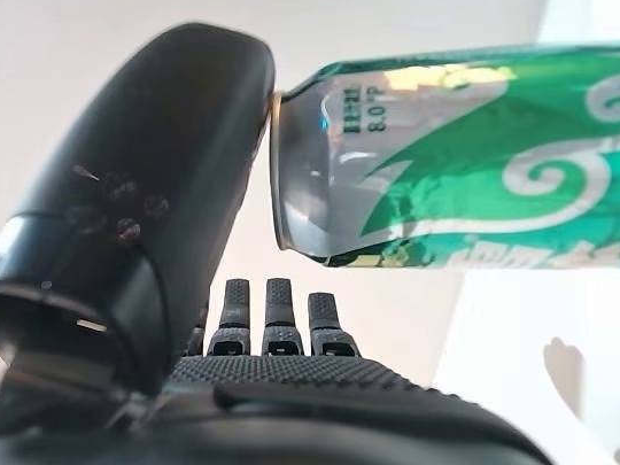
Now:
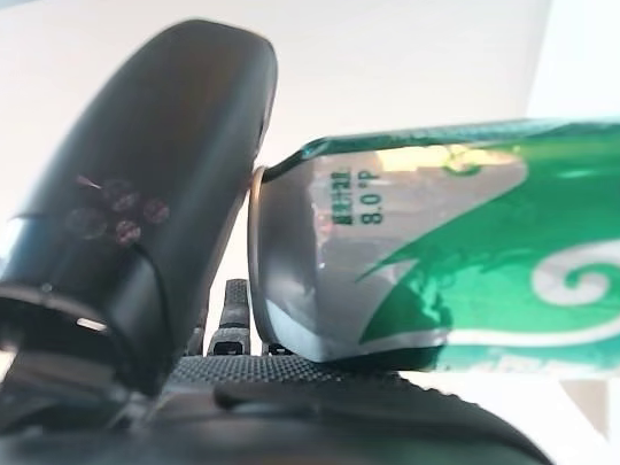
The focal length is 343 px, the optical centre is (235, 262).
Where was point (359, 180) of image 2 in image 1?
[368, 95]
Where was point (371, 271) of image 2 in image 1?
[374, 171]
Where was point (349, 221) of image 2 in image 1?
[358, 129]
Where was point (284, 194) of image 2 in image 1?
[301, 111]
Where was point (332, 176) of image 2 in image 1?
[344, 92]
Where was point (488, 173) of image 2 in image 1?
[475, 88]
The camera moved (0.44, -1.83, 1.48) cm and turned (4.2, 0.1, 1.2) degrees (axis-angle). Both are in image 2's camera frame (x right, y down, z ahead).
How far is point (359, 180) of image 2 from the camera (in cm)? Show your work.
Same point in image 1: (368, 95)
Lens distortion: small
Corrected for the turn = (368, 95) rotated by (-4.2, -0.1, -1.2) degrees = (360, 123)
Parallax in y = 123 - 180 = -57 px
Pixels from centre = 123 - 262 = -139 px
Depth = (focal length * move down - pixels from centre * move ahead) / parallax = (343 * (-1.83) - (-139) * 1.48) / (-57) = (-627.69 - (-205.72)) / (-57) = -421.97 / (-57) = 7.4 cm
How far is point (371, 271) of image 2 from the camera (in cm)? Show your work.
Same point in image 1: (374, 171)
Lens distortion: small
Corrected for the turn = (374, 171) rotated by (-4.2, -0.1, -1.2) degrees = (369, 195)
Parallax in y = 195 - 271 = -76 px
Pixels from centre = 195 - 262 = -67 px
Depth = (focal length * move down - pixels from centre * move ahead) / parallax = (343 * (-1.83) - (-67) * 1.48) / (-76) = (-627.69 - (-99.16)) / (-76) = -528.53 / (-76) = 7.0 cm
